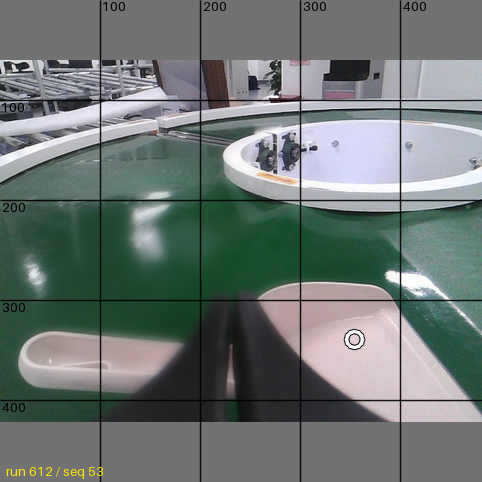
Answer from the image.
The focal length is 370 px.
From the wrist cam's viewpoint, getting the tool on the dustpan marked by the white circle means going down.
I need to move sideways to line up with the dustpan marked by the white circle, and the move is 10.8 cm right.
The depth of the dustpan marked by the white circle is 32.4 cm.
